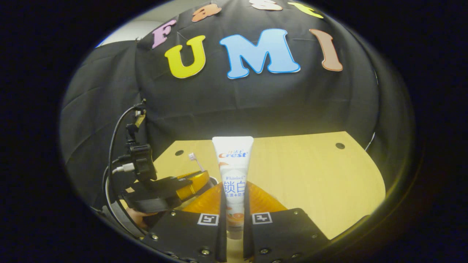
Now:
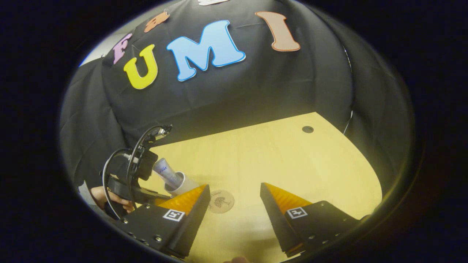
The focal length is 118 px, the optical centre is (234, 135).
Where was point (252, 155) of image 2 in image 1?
[294, 163]
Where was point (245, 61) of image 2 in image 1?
[298, 73]
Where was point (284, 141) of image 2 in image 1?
[321, 153]
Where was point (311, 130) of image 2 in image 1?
[343, 147]
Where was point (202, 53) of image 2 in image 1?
[258, 56]
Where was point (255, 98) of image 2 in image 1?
[299, 110]
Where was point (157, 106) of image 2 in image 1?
[197, 99]
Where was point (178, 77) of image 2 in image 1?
[228, 74]
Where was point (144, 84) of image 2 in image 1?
[187, 74]
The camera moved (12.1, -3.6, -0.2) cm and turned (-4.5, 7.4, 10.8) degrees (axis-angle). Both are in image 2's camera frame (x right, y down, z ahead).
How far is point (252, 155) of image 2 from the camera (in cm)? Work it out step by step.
Same point in image 1: (294, 163)
Lens distortion: too large to triangulate
Depth ≈ 42.6 cm
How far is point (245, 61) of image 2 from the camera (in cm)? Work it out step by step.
Same point in image 1: (298, 73)
Lens distortion: too large to triangulate
Depth ≈ 40.9 cm
